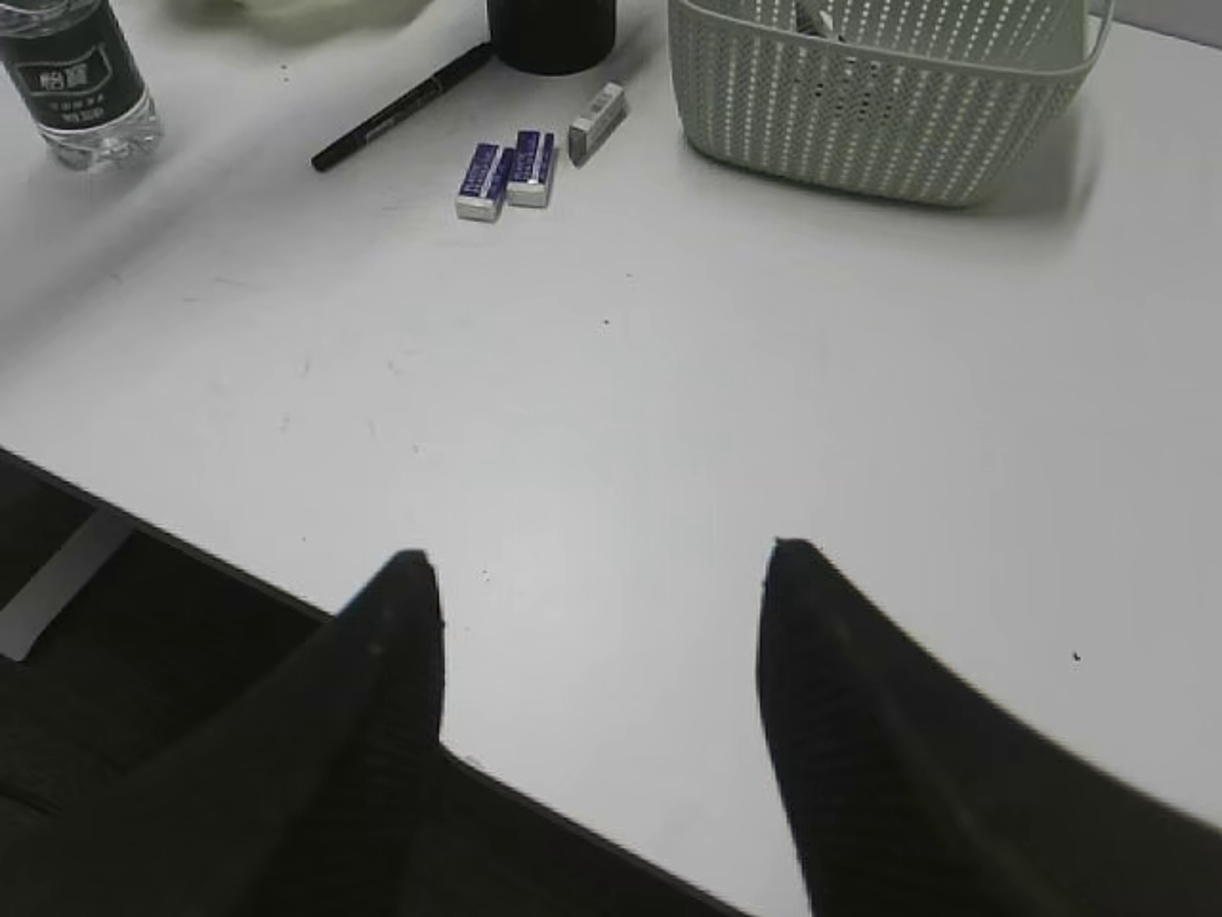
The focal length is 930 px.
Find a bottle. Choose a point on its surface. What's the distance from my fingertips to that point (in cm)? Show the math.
Where the fingertips would meet: pixel (604, 619), depth ≈ 12.1 cm
Bottle: pixel (75, 79), depth ≈ 45.8 cm
Forward = object depth − fingertip depth = 45.8 − 12.1 = 33.7 cm
Right of the fingertips ≈ -26.0 cm
Down from the fingertips ≈ -19.2 cm
Distance = √(forward² + right² + down²) = √(33.7² + (-26.0)² + (-19.2)²) = 46.7 cm
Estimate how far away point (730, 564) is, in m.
0.36
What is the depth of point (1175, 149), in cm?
51.9
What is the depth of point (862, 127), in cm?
45.0
